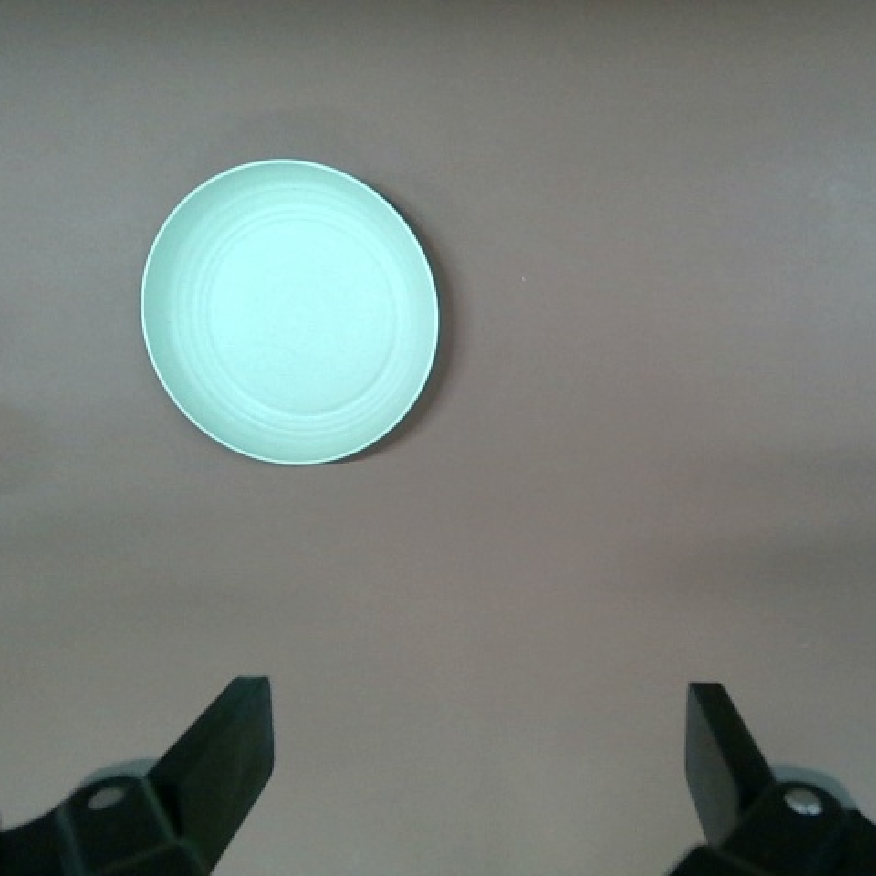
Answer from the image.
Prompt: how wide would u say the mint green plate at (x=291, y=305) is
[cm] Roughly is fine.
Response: 23 cm

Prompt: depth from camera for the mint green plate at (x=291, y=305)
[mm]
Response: Roughly 550 mm.

